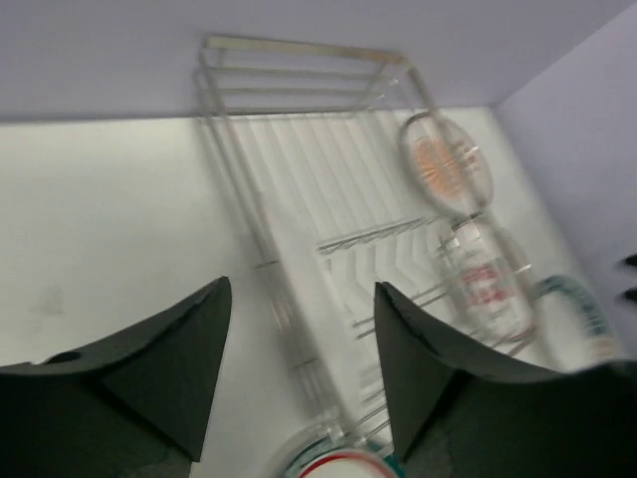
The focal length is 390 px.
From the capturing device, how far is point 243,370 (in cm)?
36.9

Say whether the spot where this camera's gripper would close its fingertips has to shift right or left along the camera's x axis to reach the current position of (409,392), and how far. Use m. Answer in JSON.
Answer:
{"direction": "right", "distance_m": 0.027}

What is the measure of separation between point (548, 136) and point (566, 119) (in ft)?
0.144

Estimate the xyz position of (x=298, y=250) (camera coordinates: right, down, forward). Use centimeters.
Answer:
(-2.2, 1.0, 45.0)

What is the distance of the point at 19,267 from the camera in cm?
31.0

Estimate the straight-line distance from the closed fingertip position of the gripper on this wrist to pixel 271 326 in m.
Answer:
0.263

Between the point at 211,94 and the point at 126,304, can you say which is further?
the point at 211,94

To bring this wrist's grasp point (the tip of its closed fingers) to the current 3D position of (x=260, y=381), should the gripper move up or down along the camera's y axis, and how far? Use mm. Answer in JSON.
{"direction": "down", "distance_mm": 117}

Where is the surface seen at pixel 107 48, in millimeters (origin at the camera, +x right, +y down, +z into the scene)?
(-173, -160, 319)

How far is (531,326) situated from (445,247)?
199 mm

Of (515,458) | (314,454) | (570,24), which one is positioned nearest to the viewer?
(515,458)

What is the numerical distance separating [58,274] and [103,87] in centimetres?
17.4

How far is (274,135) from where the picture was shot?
0.493 metres

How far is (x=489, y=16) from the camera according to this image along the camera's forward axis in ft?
1.660

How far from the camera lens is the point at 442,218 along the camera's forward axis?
613mm

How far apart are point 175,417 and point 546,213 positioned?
87.1 cm

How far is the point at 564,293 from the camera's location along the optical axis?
0.694 meters

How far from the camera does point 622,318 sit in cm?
76.8

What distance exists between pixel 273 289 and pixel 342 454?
18.0 cm

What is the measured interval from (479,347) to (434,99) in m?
0.685

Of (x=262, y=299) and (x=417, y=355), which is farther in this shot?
(x=262, y=299)

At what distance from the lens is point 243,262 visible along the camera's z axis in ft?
1.344

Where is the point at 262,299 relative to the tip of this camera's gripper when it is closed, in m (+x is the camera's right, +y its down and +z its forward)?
(-0.051, 0.042, 0.256)

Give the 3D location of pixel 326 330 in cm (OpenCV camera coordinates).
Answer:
(1.1, 9.8, 43.3)

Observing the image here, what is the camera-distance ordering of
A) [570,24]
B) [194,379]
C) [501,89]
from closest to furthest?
1. [194,379]
2. [570,24]
3. [501,89]

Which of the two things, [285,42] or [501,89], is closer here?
[285,42]

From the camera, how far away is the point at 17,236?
0.317 meters
